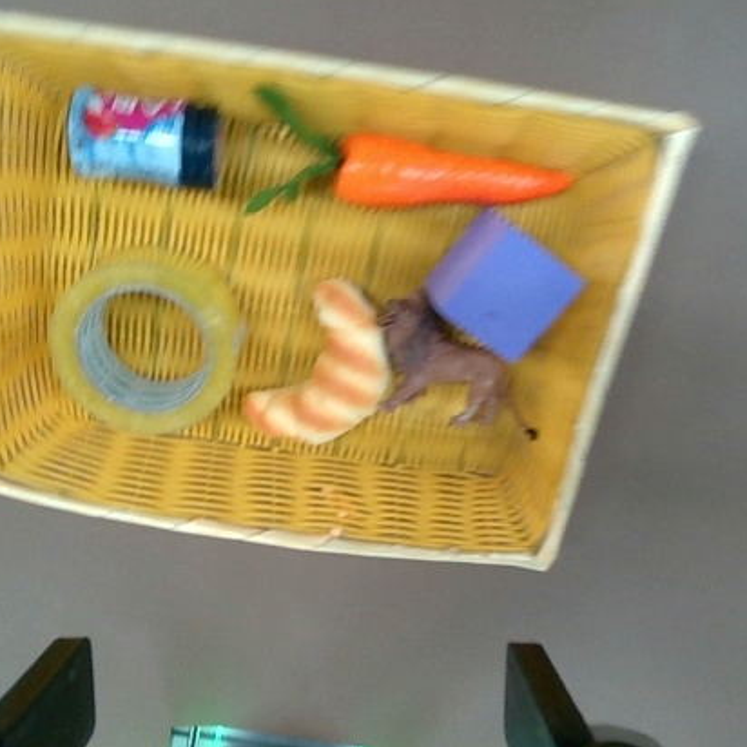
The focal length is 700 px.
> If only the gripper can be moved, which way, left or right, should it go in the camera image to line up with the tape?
Left.
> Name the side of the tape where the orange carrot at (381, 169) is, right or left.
Right.
